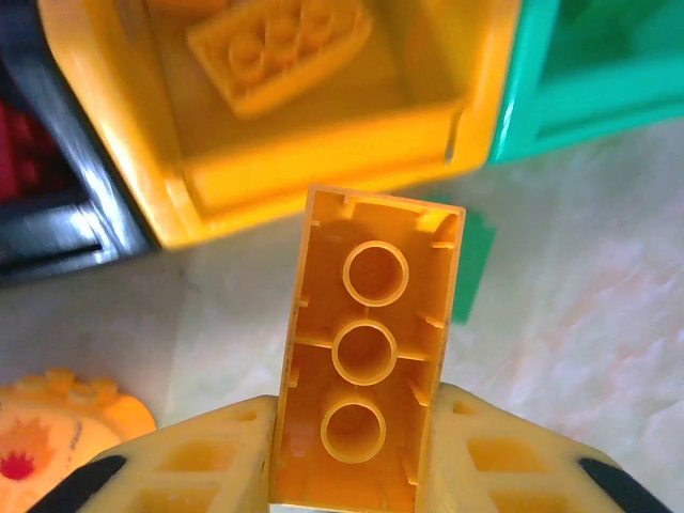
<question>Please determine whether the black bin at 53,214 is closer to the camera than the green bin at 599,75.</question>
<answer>Yes.</answer>
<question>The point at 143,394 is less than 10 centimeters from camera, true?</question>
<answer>No.</answer>
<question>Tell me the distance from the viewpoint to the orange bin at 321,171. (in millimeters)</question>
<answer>139 millimeters.</answer>
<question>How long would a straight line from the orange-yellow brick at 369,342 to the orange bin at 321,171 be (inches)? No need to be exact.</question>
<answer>3 inches.</answer>
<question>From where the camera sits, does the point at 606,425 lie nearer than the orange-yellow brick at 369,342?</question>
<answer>No.</answer>
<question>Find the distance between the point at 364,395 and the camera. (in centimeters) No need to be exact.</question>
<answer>8 centimeters.</answer>
